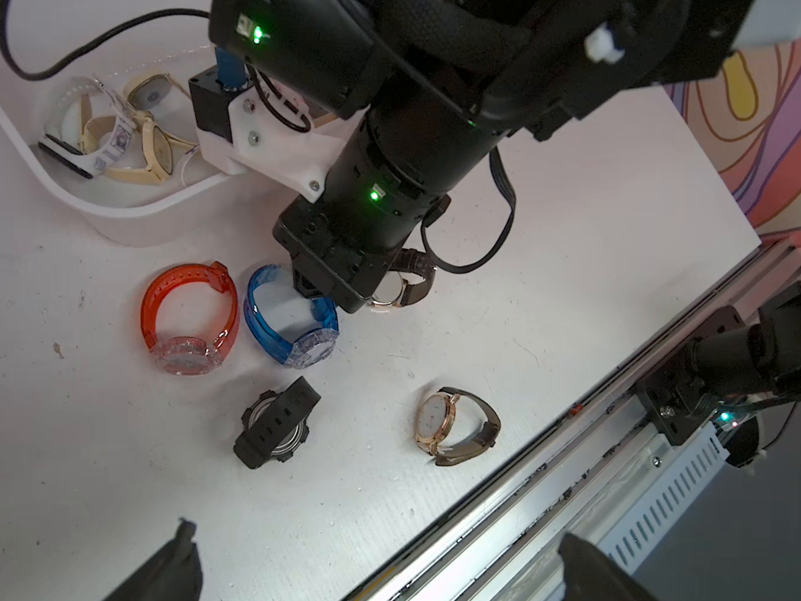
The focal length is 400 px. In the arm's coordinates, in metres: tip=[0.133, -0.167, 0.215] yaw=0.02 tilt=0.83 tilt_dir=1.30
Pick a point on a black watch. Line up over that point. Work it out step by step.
Black watch: pixel (274, 423)
Spot straight below the gripper: (288, 504)
Error right in the image ≈ -0.017 m
Error up in the image ≈ 0.046 m
Image right, in the arm's axes = (cos(yaw), sin(yaw)) = (cos(0.02), sin(0.02)) = (1.000, 0.020)
Image up, in the arm's axes = (-sin(yaw), cos(yaw)) = (-0.020, 1.000)
Move = error right · image right + error up · image up = -0.017 · (1.000, 0.020) + 0.046 · (-0.020, 1.000) = (-0.018, 0.046) m
New position = tip + move = (0.133, -0.167) + (-0.018, 0.046) = (0.115, -0.121) m
Distance to move = √((-0.018)² + 0.046²) = 0.049 m
Lined up already (within 0.02 m)? 0.049 ≥ 0.02, so no
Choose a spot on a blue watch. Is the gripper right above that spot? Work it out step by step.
Blue watch: pixel (289, 322)
Spot straight below the gripper: (288, 504)
Error right in the image ≈ -0.007 m
Error up in the image ≈ 0.127 m
Image right, in the arm's axes = (cos(yaw), sin(yaw)) = (cos(0.02), sin(0.02)) = (1.000, 0.020)
Image up, in the arm's axes = (-sin(yaw), cos(yaw)) = (-0.020, 1.000)
Move = error right · image right + error up · image up = -0.007 · (1.000, 0.020) + 0.127 · (-0.020, 1.000) = (-0.010, 0.127) m
New position = tip + move = (0.133, -0.167) + (-0.010, 0.127) = (0.123, -0.040) m
Distance to move = √((-0.010)² + 0.127²) = 0.127 m
Lined up (within 0.02 m)? 0.127 ≥ 0.02, so no
